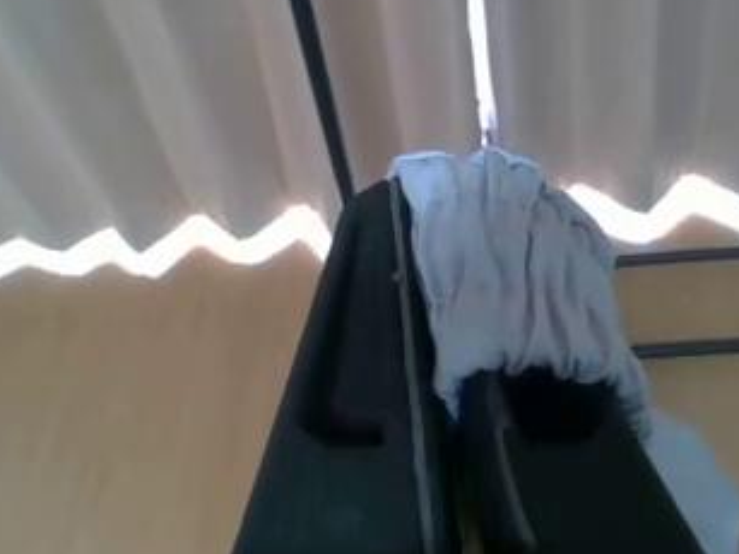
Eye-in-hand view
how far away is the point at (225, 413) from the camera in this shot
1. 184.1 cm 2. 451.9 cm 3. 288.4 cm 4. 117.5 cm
4
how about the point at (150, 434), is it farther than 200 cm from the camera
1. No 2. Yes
1
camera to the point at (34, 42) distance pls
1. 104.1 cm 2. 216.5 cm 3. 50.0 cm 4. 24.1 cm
1
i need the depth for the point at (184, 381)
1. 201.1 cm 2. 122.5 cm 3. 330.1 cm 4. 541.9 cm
2
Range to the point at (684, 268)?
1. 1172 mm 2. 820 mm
1
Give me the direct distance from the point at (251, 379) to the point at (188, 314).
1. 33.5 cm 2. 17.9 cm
2
